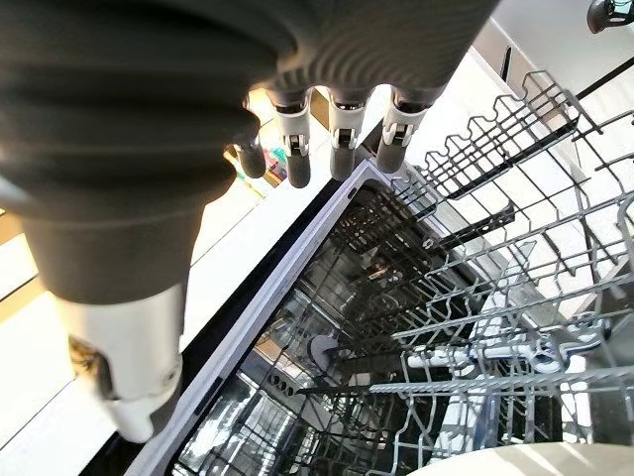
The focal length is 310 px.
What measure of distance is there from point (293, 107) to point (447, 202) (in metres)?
0.454

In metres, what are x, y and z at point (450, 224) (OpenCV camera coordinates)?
(0.257, -0.051, 0.543)

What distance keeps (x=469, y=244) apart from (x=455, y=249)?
0.024 meters

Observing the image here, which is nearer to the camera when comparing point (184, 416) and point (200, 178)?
point (200, 178)

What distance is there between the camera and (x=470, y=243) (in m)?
0.547

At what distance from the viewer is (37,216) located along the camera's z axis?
4.8 cm

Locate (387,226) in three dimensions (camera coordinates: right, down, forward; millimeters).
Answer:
(161, -52, 587)

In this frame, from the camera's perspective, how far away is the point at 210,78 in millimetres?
50

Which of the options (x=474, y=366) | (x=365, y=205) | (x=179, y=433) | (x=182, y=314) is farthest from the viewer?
(x=365, y=205)

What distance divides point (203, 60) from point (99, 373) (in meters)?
0.065

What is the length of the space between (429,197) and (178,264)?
54.1 cm

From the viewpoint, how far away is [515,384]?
25.1 centimetres

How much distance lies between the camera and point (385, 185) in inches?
21.03

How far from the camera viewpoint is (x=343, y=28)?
64mm

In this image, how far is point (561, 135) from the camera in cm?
38.1

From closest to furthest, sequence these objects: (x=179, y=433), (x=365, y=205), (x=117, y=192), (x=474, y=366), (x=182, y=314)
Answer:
(x=117, y=192) → (x=182, y=314) → (x=179, y=433) → (x=474, y=366) → (x=365, y=205)

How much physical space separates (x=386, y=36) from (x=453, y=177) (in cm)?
46.4

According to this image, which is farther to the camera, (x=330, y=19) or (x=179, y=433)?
(x=179, y=433)

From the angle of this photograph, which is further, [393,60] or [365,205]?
[365,205]

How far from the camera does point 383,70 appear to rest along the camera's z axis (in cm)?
7.8

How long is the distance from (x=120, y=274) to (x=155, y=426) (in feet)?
0.169

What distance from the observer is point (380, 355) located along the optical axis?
464 mm

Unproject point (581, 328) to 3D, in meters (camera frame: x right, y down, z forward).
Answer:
(0.235, 0.063, 0.263)
